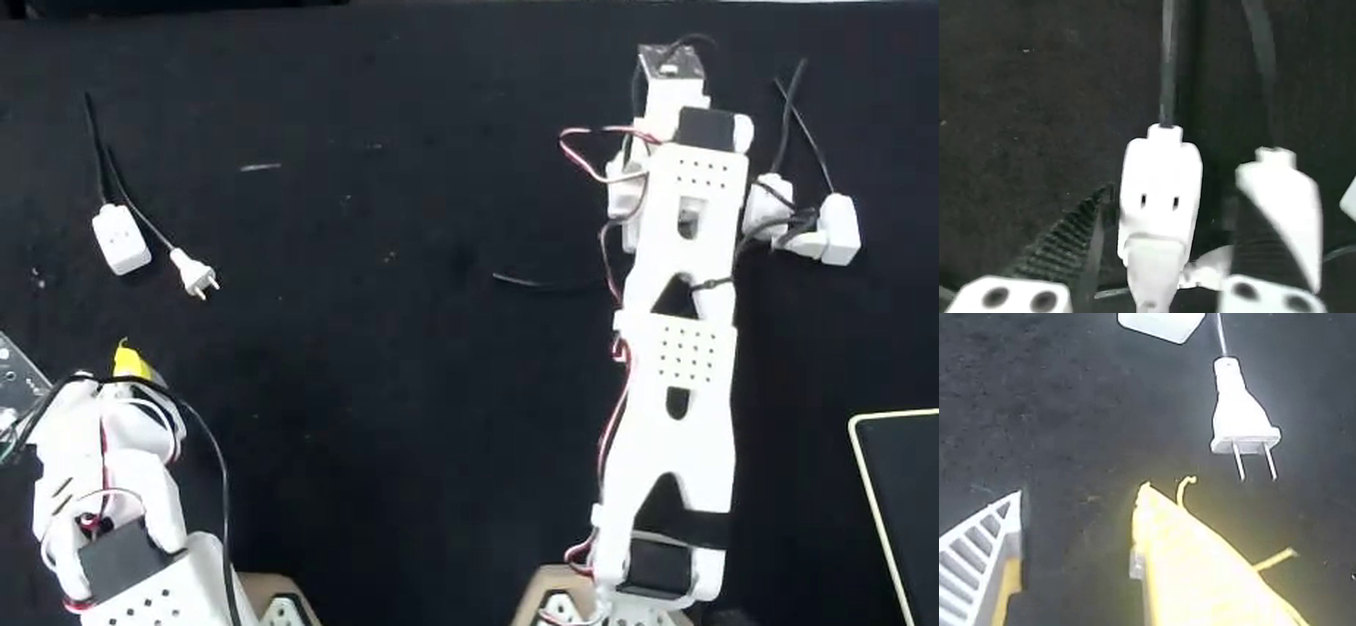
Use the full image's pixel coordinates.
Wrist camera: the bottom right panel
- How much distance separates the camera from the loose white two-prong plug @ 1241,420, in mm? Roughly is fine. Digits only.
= 227
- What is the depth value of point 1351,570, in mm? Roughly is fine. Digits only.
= 234
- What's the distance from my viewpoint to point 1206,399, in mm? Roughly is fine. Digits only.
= 241
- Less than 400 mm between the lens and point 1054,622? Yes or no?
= yes
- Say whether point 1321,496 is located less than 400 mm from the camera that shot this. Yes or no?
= yes
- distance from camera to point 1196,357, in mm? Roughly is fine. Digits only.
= 248
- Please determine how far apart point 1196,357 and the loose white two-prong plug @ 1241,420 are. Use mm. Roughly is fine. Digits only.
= 38
